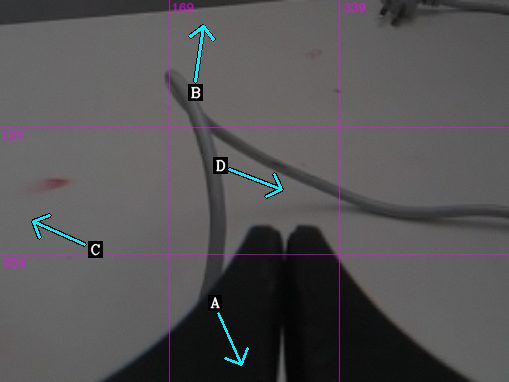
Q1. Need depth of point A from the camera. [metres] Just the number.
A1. 0.072

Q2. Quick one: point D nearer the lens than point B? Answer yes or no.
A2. Yes.

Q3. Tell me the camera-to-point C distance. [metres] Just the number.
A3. 0.424

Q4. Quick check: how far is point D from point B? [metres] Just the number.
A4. 0.276

